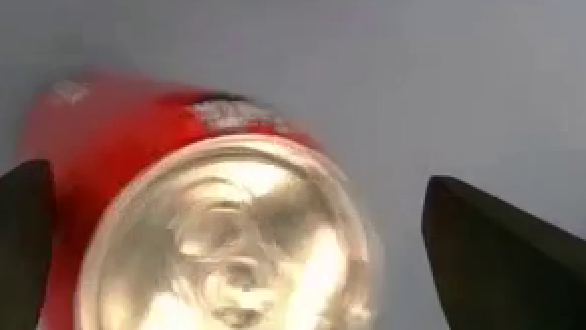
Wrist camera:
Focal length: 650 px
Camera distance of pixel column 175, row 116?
10.8 cm.
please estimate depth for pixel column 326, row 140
25.8 cm.
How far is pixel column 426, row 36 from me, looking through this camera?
27.2 cm.
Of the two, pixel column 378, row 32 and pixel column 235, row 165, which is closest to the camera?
Pixel column 235, row 165.
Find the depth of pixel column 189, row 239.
10.3 cm.
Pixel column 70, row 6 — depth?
20.6 cm.
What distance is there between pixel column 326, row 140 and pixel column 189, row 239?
15.9 cm.
